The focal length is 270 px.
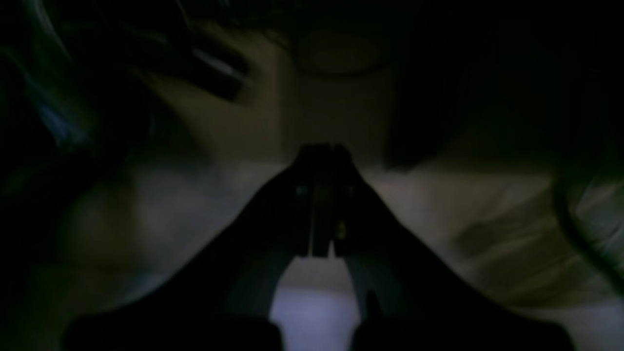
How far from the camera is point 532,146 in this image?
0.472 feet

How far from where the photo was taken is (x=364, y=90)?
0.138 meters
